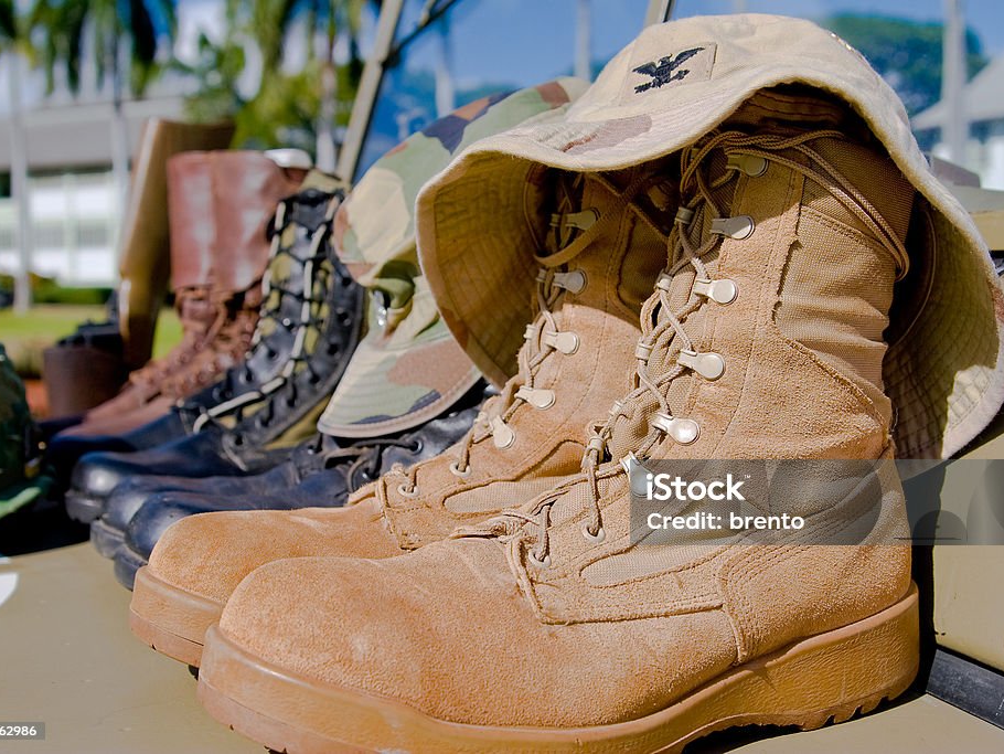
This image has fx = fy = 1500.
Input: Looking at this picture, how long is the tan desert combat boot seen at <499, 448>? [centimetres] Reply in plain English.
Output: Somewhere around 31.6 centimeters.
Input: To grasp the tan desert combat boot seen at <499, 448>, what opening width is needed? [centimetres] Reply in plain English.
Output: About 9.8 centimeters, judging by the image.
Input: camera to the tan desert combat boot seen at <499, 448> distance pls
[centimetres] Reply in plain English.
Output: Roughly 71.3 centimeters from the viewpoint.
